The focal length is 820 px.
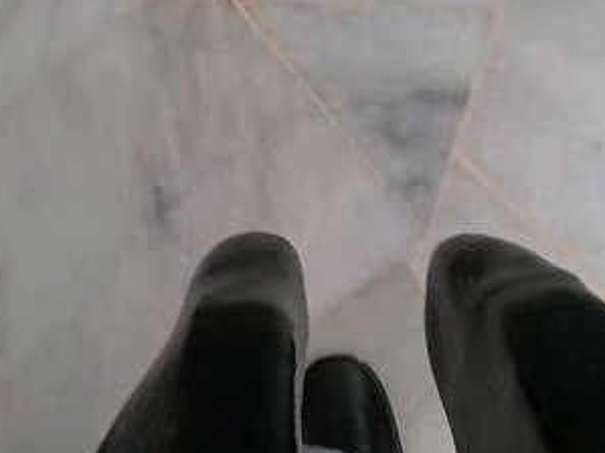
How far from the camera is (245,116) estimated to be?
70.3 cm

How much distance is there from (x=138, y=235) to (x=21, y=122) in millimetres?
159

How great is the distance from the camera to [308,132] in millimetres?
694

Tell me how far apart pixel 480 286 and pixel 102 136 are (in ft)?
2.198

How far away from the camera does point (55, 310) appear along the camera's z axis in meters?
0.698

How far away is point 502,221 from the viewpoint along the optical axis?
2.183 feet

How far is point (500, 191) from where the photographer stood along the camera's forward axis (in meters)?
0.669

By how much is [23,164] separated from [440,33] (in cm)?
38.8

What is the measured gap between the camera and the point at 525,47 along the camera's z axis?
2.249 ft

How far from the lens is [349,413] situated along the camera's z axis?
0.620 metres

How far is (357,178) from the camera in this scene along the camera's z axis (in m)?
0.683

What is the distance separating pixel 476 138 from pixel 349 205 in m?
0.118

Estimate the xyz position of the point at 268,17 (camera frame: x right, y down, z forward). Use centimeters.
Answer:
(-3.2, -18.7, 71.5)

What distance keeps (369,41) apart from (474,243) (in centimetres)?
62.7

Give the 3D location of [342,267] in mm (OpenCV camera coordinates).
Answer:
(31, 33, 673)

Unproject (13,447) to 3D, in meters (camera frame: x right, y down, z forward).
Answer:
(-0.250, 0.190, 0.684)

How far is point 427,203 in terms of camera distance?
26.49 inches

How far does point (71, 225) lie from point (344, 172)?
9.65 inches
